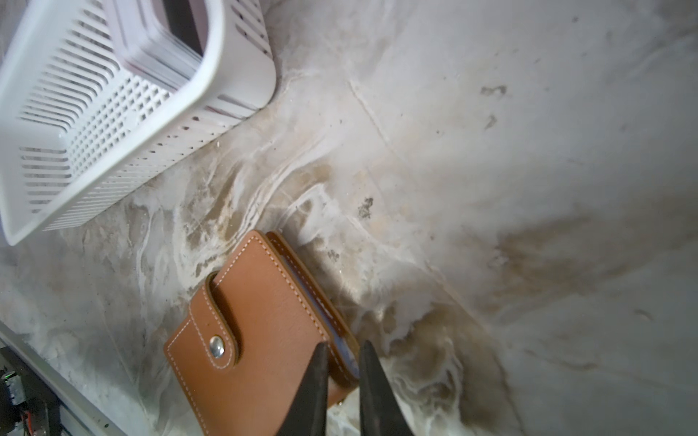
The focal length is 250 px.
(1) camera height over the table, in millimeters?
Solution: 97 mm
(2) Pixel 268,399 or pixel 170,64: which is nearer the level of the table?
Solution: pixel 268,399
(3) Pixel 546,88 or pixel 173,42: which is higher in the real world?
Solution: pixel 173,42
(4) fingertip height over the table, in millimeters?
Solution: 17 mm
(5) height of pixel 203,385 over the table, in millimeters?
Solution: 18 mm
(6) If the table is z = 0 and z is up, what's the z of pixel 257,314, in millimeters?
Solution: 17 mm
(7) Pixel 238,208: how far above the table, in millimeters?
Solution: 0 mm
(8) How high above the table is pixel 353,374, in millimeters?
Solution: 16 mm
